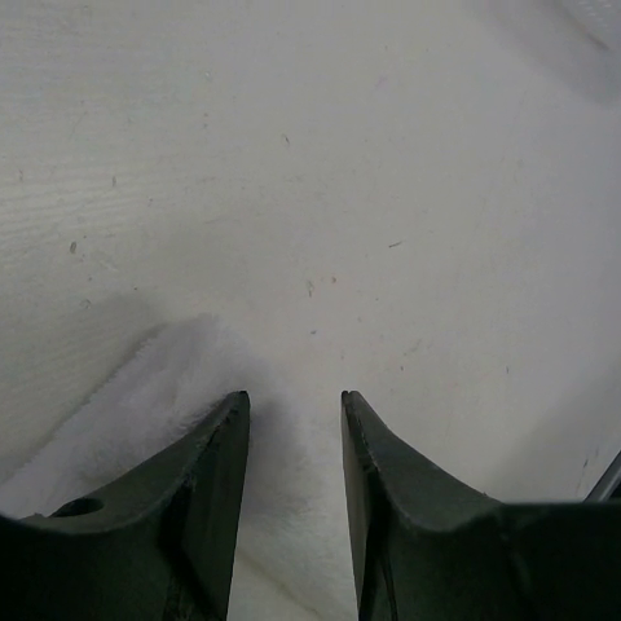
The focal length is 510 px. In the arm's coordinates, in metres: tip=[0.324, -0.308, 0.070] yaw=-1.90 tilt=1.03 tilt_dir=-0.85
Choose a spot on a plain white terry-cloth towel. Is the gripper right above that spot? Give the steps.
Plain white terry-cloth towel: pixel (181, 361)
Spot straight below the gripper: (204, 377)
Error right in the image ~ -0.009 m
Error up in the image ~ 0.007 m
Image right, in the arm's axes = (cos(yaw), sin(yaw)) = (cos(-1.90), sin(-1.90)) = (-0.323, -0.946)
Image up, in the arm's axes = (-sin(yaw), cos(yaw)) = (0.946, -0.323)
Move = error right * image right + error up * image up = -0.009 * (-0.323, -0.946) + 0.007 * (0.946, -0.323) = (0.010, 0.006) m
New position = tip + move = (0.324, -0.308) + (0.010, 0.006) = (0.334, -0.302) m
Distance to move = sqrt(0.010**2 + 0.006**2) = 0.012 m
Lined up (within 0.02 m)? 0.012 < 0.02, so yes
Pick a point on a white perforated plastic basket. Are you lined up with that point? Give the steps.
White perforated plastic basket: pixel (619, 22)
Spot straight below the gripper: (204, 377)
Error right in the image ~ 0.335 m
Error up in the image ~ 0.251 m
Image right, in the arm's axes = (cos(yaw), sin(yaw)) = (cos(-1.90), sin(-1.90)) = (-0.323, -0.946)
Image up, in the arm's axes = (-sin(yaw), cos(yaw)) = (0.946, -0.323)
Move = error right * image right + error up * image up = 0.335 * (-0.323, -0.946) + 0.251 * (0.946, -0.323) = (0.129, -0.398) m
New position = tip + move = (0.324, -0.308) + (0.129, -0.398) = (0.453, -0.706) m
Distance to move = sqrt(0.129**2 + (-0.398)**2) = 0.418 m
Lined up (within 0.02 m)? 0.418 >= 0.02, so no
